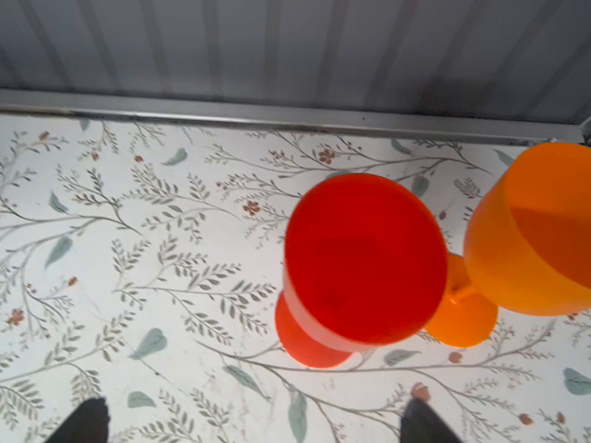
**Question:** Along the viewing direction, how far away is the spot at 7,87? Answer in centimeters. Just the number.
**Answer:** 44.5

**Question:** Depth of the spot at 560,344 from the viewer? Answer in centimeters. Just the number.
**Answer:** 38.3

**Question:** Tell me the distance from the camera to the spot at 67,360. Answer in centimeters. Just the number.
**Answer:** 33.6

